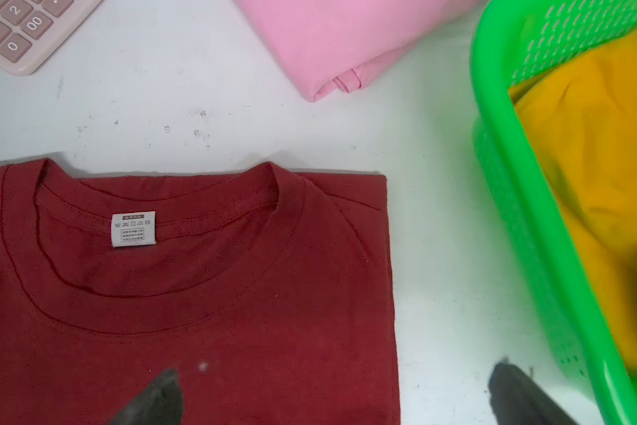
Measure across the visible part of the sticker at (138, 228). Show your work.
Real size ≈ 2.7 cm
Edges: (111, 230), (154, 228)
Apparent size = √((154 − 111)² + (230 − 228)²) = 43 px
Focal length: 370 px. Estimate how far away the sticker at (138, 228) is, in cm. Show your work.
Depth = focal length × real size ÷ apparent size = 370 × 2.7 ÷ 43 = 23.2 cm
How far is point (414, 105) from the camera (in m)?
0.274
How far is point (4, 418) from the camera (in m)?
0.206
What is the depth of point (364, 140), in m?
0.266
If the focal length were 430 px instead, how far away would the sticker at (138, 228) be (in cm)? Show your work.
Depth = focal length × real size ÷ apparent size = 430 × 2.7 ÷ 43 = 27.0 cm
